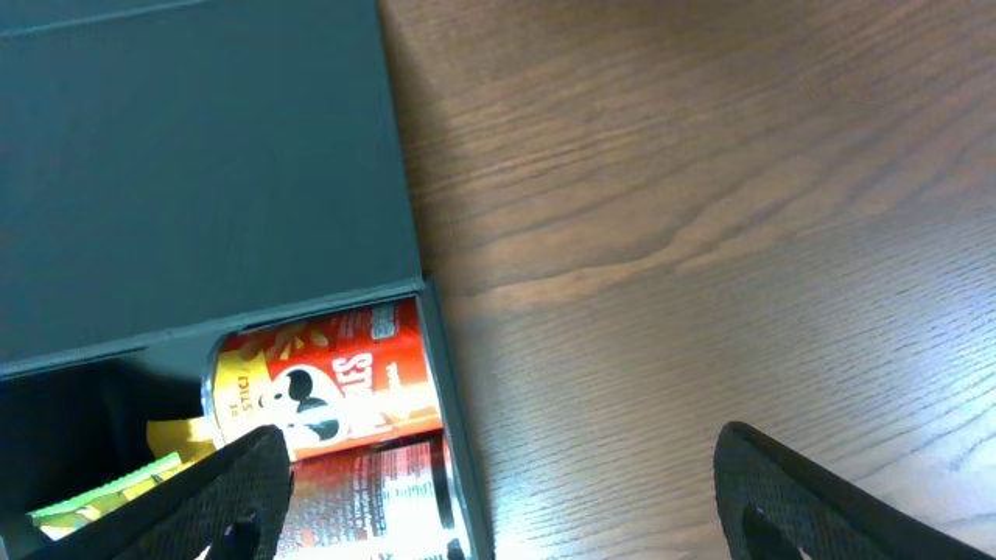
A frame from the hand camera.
With y measured upward from the image's bottom edge, is the y of the metal-ended can at <319, 375> greater than the y of the lid at <206, 207>?
No
Would the metal-ended can at <319, 375> survive a crop that discards the left half of the image?
No
When the lid at <206, 207> is dragged toward the photo's centre, which side of it leads, right or left?
Right
